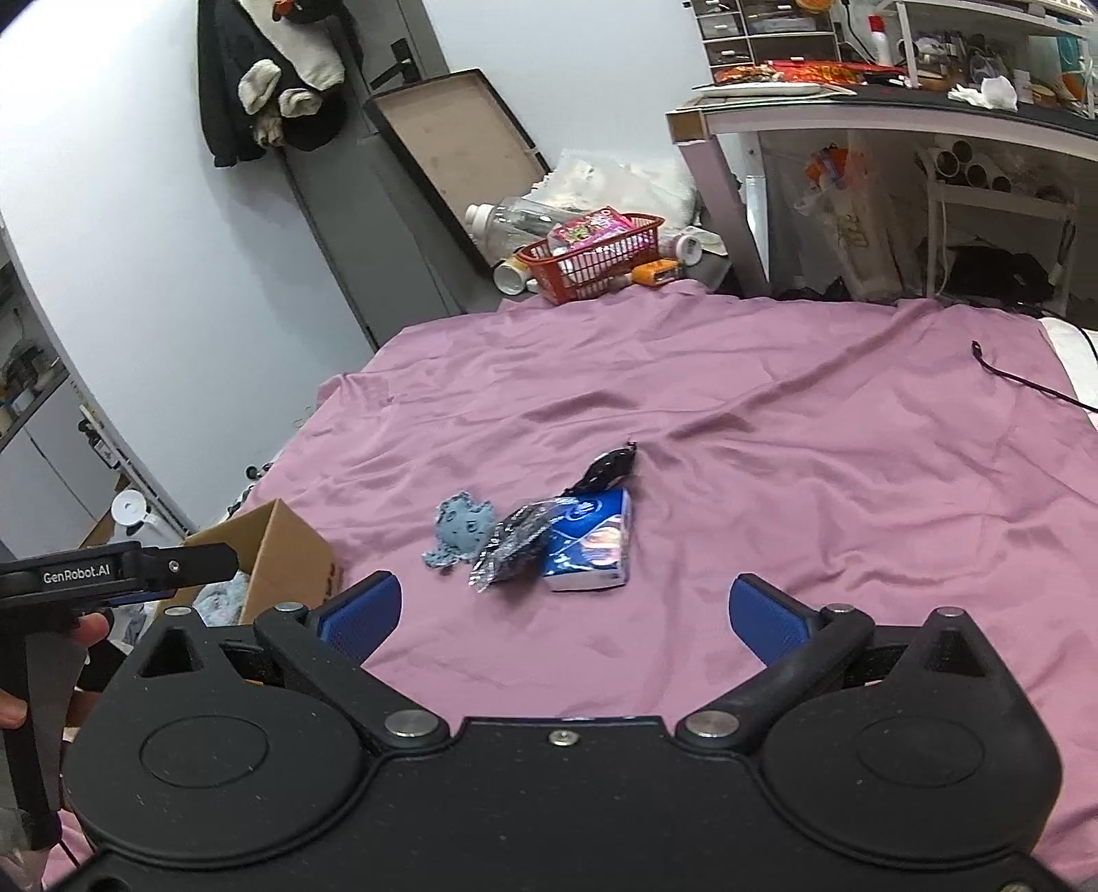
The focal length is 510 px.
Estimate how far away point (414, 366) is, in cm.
65.5
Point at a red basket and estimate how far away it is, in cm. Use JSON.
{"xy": [581, 274], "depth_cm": 69.8}
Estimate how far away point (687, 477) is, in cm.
37.3
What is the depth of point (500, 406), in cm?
54.3
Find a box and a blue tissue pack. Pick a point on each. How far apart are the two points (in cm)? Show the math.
Box: pixel (287, 558), depth: about 36.7 cm
Blue tissue pack: pixel (589, 537), depth: about 33.2 cm
Offset in the image plane: about 24.3 cm
Depth offset = 36.7 - 33.2 = 3.5 cm
Total distance = sqrt(offset in the image plane^2 + depth offset^2) = sqrt(24.3^2 + 3.5^2) = 24.6 cm
